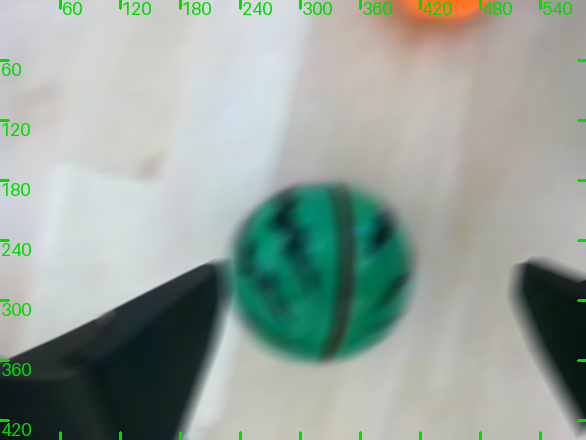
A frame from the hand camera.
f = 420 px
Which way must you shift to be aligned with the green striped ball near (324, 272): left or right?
Left.
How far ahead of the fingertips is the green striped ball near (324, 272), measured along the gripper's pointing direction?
0.4 inches.
